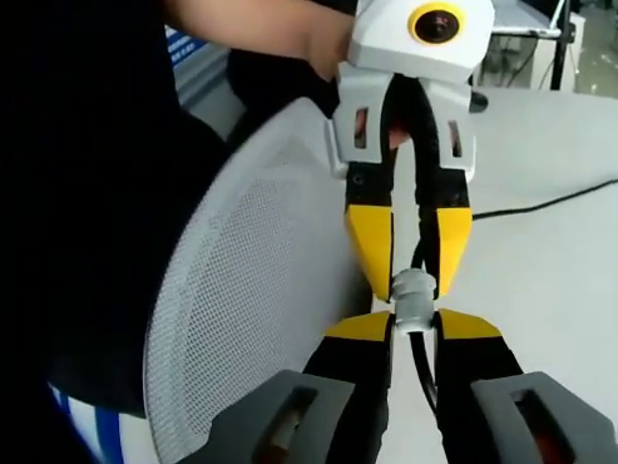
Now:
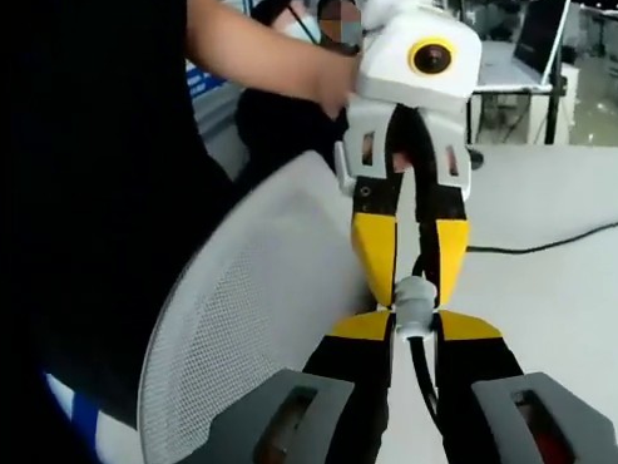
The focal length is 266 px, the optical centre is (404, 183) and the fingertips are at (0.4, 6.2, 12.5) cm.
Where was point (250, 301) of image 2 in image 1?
[246, 269]
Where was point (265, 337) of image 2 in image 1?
[264, 308]
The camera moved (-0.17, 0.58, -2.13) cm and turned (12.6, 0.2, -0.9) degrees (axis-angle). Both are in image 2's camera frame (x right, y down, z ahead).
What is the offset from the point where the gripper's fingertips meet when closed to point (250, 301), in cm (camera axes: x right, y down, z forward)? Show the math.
In image 1: (246, 269)
Lens distortion: too large to triangulate
Depth ≈ 21.1 cm
Right of the camera ≈ -15.2 cm
Down from the camera ≈ 11.7 cm
Offset = (right, down, depth) − fingertips = (-15.2, 11.7, 21.1) − (0.4, 6.2, 12.5) = (-15.6, 5.5, 8.6) cm
Between the fingers? no
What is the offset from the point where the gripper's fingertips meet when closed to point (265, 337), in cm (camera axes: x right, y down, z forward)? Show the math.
In image 1: (264, 308)
Lens distortion: too large to triangulate
Depth ≈ 20.4 cm
Right of the camera ≈ -13.8 cm
Down from the camera ≈ 15.3 cm
Offset = (right, down, depth) − fingertips = (-13.8, 15.3, 20.4) − (0.4, 6.2, 12.5) = (-14.2, 9.1, 7.9) cm
Between the fingers? no
